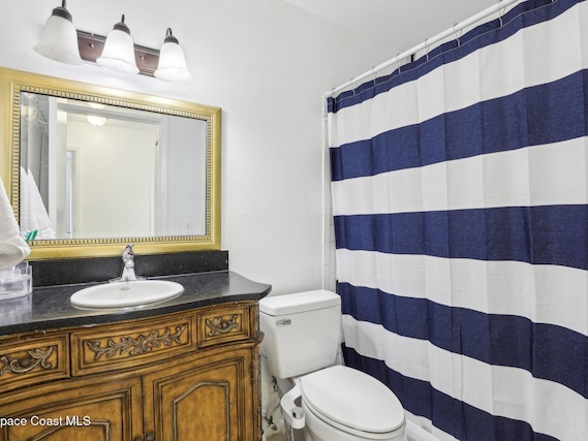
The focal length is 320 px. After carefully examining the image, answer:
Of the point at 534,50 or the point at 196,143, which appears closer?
the point at 534,50

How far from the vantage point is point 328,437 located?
1216mm

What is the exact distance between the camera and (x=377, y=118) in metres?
1.72

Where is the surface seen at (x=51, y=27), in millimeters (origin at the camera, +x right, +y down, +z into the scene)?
(-902, -717, 1141)

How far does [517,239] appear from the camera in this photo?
1202mm

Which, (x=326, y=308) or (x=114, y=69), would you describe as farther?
(x=326, y=308)

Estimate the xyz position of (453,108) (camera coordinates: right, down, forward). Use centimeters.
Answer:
(67, -47, 137)

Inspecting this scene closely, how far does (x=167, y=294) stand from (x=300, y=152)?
118cm

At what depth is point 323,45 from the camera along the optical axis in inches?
80.1

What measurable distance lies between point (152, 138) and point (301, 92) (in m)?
0.93

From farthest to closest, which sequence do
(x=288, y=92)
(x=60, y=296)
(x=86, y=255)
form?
(x=288, y=92) > (x=86, y=255) > (x=60, y=296)

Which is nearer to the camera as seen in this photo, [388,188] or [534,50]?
[534,50]

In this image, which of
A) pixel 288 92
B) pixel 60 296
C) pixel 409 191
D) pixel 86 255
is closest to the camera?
pixel 60 296

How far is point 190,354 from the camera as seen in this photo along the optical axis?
1.07 m

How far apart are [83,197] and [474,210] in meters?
1.64

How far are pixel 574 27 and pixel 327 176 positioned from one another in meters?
1.24

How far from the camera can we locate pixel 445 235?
1.41 meters

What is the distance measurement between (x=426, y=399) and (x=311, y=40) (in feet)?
6.84

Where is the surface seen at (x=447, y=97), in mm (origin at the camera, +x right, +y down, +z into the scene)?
(658, -527, 1389)

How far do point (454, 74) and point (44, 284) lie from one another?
187cm

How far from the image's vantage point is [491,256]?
1.27 m

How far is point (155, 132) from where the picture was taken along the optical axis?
1494 mm

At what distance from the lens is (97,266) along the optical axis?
4.31ft
